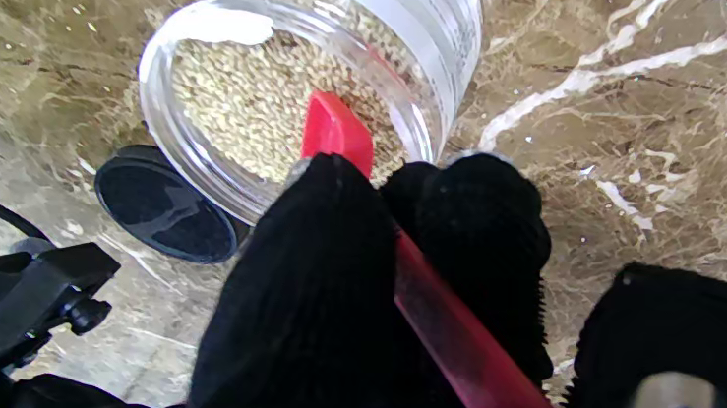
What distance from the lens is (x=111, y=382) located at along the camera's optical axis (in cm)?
68.0

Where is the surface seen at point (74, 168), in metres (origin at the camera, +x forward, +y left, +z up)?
(0.365, 0.172, 0.021)

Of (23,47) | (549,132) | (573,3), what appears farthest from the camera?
(23,47)

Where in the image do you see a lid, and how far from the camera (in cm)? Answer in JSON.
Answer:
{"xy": [165, 205], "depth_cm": 34.8}

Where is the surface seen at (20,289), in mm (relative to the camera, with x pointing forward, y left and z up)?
(249, 139, -36)

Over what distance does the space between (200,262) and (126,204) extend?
58mm

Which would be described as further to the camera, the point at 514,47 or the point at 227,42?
the point at 514,47

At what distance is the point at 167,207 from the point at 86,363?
1.317 feet

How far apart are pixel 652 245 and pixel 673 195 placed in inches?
1.45

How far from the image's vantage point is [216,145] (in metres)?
0.192

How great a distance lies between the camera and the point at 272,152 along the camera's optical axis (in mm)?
189

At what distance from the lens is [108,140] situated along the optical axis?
33.4 centimetres

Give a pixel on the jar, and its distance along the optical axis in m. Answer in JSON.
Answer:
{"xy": [318, 57], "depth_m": 0.152}

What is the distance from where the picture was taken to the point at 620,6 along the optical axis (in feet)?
0.616

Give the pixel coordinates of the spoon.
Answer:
[336, 136]

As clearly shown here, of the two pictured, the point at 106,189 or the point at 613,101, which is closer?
the point at 613,101

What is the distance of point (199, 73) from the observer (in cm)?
17.0

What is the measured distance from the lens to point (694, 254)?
255 mm

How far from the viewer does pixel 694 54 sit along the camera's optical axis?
18.9 centimetres

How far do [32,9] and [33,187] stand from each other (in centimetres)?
14.7
